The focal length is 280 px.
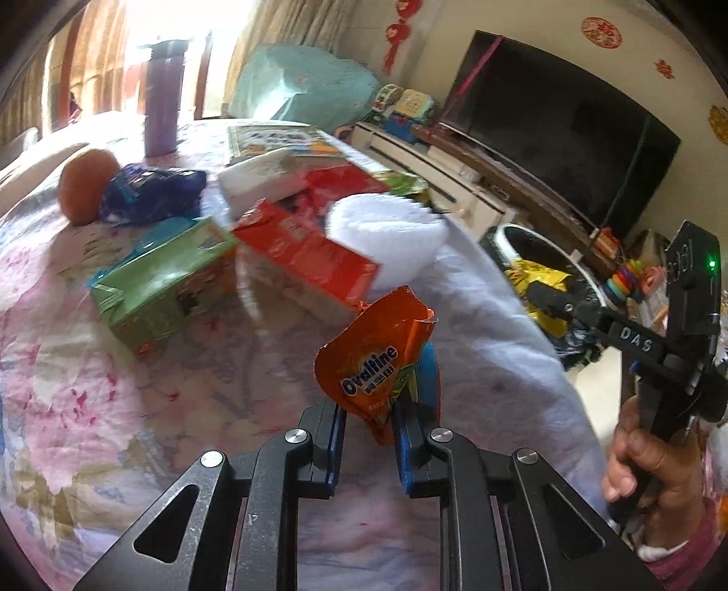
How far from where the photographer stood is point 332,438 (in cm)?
7.8

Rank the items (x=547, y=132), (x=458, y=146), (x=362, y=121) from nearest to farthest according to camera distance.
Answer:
(x=547, y=132) < (x=458, y=146) < (x=362, y=121)

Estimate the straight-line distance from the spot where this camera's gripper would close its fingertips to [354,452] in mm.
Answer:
45

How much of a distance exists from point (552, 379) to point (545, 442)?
62mm

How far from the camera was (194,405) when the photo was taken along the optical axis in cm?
12.9

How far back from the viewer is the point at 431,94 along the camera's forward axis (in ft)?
4.557

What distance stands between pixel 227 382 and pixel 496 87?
5.320ft

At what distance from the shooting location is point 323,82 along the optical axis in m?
1.316

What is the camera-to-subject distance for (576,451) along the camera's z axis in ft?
0.565

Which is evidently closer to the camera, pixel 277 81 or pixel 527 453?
pixel 527 453

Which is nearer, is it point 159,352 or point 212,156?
point 159,352

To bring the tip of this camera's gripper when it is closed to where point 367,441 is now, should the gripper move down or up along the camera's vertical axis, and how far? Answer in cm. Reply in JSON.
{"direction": "down", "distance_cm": 3.9}

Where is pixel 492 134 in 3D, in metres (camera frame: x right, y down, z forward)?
(0.659, -0.904, 1.137)

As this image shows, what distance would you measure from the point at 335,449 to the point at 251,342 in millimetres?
110

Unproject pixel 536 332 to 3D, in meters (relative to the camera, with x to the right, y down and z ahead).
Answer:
(0.169, 0.021, 0.241)

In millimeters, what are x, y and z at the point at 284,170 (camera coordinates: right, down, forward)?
(-79, -138, 247)

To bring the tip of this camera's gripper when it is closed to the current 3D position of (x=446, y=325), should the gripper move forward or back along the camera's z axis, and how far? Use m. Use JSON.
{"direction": "forward", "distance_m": 0.093}

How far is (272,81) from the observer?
129.2cm

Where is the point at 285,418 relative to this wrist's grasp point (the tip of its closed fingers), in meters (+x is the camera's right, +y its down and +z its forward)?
(-0.042, 0.023, 0.010)

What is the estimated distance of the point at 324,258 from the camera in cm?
15.1

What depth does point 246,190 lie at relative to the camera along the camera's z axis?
0.746 feet

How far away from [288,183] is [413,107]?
61.52 inches

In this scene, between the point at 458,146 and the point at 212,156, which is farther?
the point at 458,146

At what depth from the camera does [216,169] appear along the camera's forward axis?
311 millimetres

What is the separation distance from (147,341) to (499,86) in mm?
1637

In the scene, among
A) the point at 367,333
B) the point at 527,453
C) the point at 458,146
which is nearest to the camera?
the point at 527,453

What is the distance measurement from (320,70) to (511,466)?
207.5 cm
